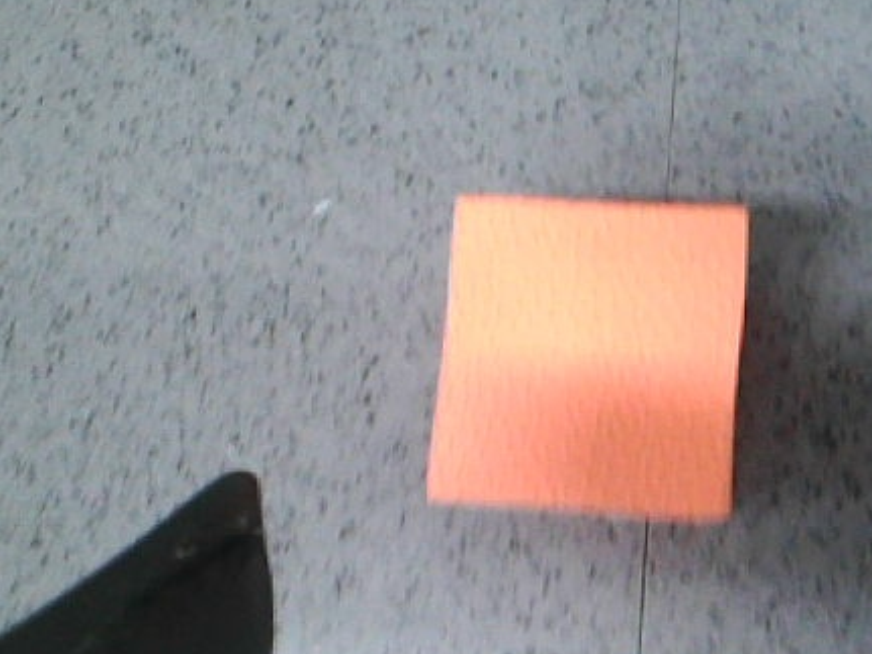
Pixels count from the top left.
<question>How much more must the gripper move forward for its fingers to be level with the orange cube?
A: 3.0 inches B: 0.8 inches C: 0.4 inches D: 1.6 inches</question>
<answer>A: 3.0 inches</answer>
<question>Within 2 inches, is the end effector aimed at the orange cube?
A: Yes B: No</question>
<answer>A: Yes</answer>
